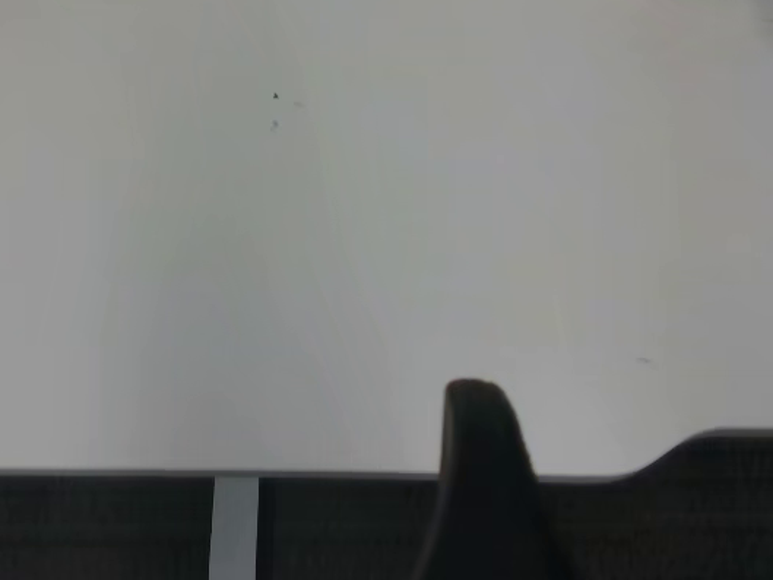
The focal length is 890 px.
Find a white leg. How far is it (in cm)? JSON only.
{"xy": [233, 557], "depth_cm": 121.8}
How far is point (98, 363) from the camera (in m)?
0.501
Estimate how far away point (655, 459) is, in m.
0.463
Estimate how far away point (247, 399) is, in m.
0.487
